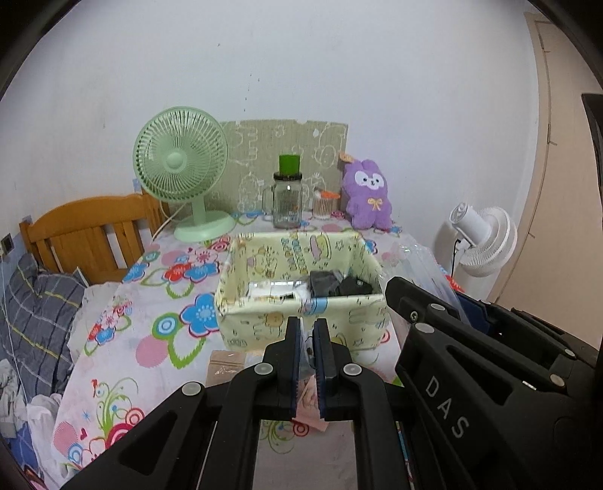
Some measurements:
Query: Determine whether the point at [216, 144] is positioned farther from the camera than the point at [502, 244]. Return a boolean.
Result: False
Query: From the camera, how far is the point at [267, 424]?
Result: Looks like 7.9 inches.
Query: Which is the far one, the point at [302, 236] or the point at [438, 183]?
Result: The point at [438, 183], it's more distant.
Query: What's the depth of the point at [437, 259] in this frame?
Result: It's roughly 36.5 inches from the lens.
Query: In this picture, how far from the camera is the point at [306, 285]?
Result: I'd say 15.0 inches.
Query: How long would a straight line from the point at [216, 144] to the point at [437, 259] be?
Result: I'd say 38.0 inches.
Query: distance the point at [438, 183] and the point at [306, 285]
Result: Best guess: 27.7 inches.
